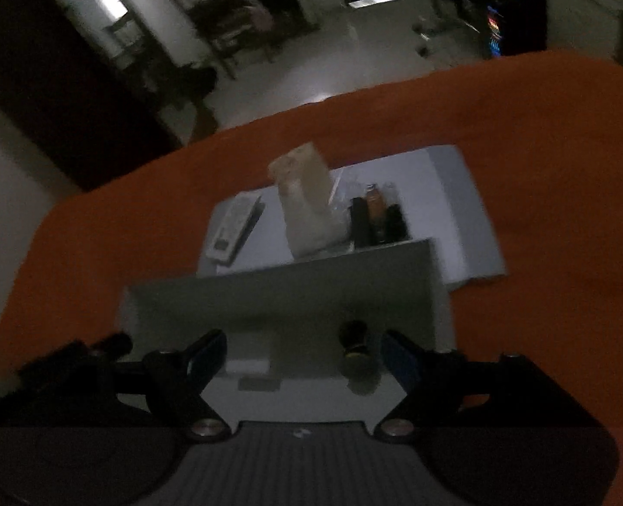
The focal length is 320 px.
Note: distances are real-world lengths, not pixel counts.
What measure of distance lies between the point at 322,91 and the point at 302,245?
136.5 cm

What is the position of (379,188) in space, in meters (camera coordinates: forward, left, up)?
(0.457, -0.099, 0.094)

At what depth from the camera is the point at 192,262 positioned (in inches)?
20.72

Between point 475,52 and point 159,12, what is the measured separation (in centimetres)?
223.9

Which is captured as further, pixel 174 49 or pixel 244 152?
pixel 174 49

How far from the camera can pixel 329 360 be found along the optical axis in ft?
1.155

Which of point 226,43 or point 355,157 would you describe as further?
point 226,43

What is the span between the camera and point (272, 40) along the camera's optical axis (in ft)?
7.058

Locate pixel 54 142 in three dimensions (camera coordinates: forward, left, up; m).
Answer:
(1.058, 1.157, 0.510)

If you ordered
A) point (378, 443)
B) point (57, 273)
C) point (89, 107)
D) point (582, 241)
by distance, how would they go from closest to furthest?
point (378, 443) < point (582, 241) < point (57, 273) < point (89, 107)

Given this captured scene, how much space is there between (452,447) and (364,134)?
543mm

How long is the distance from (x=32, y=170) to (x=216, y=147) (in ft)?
3.759

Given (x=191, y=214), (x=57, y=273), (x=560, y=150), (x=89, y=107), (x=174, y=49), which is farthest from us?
(x=174, y=49)

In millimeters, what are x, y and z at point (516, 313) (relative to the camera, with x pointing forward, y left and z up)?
(300, -225, -65)

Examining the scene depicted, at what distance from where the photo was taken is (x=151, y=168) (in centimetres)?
76.6

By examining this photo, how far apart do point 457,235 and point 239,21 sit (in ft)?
7.026

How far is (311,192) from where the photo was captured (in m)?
0.421

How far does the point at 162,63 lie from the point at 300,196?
153.4 cm

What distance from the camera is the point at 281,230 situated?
19.20 inches

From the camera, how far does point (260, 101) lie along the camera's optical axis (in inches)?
67.15

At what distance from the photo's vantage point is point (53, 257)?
762 millimetres

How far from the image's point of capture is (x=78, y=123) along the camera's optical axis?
1.011 meters

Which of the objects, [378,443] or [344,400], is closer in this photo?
[378,443]
